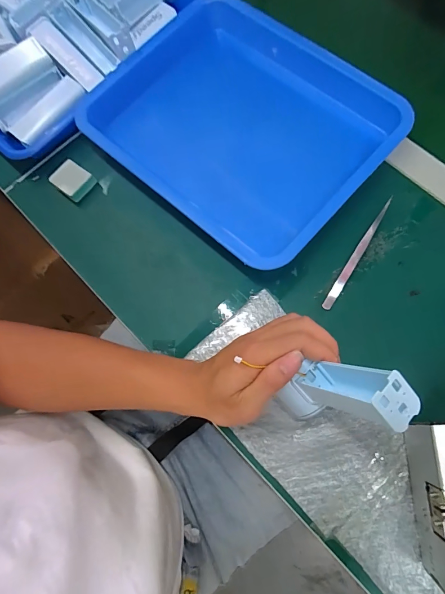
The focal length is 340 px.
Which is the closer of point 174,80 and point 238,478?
point 238,478

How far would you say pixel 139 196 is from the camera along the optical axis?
1.445ft

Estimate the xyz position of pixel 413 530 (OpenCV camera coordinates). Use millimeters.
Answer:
(171, 208, 261)

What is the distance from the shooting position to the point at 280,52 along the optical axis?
457mm

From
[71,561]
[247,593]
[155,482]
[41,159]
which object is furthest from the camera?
[247,593]

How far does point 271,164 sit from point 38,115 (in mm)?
300

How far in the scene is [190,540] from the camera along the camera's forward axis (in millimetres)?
398

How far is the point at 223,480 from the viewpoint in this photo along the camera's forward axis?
0.45 m

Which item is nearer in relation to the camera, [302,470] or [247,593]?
[302,470]

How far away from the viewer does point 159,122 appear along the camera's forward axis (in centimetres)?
50.5

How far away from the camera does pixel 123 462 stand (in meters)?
0.36

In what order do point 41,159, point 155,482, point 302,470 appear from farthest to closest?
point 41,159, point 155,482, point 302,470

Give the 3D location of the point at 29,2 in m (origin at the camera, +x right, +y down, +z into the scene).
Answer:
(-0.223, -0.350, 0.500)

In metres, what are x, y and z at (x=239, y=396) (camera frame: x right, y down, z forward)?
(0.016, 0.081, 0.266)

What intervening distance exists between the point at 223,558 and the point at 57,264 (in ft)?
2.23

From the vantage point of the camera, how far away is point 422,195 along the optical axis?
1.240 ft

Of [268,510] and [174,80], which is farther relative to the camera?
[174,80]

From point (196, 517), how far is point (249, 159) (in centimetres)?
49.4

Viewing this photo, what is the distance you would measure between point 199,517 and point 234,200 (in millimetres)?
441

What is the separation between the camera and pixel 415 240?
36.0 centimetres

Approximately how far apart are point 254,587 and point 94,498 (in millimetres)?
909

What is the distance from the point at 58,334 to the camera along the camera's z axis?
1.191 feet

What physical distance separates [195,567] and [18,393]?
11.53 inches
